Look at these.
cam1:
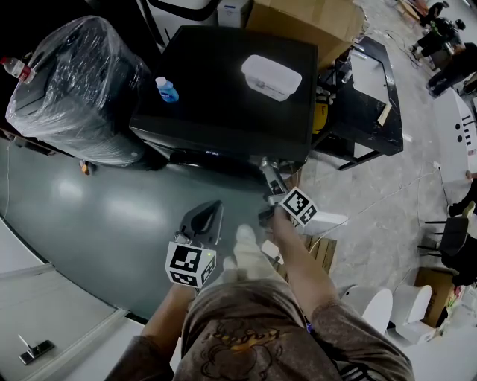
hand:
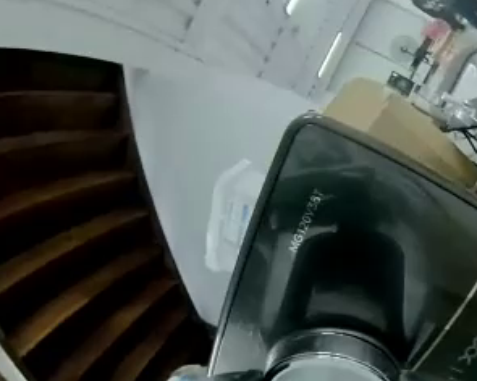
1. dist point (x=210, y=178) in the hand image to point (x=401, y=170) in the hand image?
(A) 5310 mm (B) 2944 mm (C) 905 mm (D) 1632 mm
(D)
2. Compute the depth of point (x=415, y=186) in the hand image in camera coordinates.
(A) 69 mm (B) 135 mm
(A)
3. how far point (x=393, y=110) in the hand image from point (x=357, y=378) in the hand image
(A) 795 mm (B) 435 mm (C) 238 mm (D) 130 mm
(A)
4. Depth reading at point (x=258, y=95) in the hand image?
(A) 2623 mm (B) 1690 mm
(B)
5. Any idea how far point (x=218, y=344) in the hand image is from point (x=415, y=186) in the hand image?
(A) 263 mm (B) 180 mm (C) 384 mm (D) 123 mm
(D)
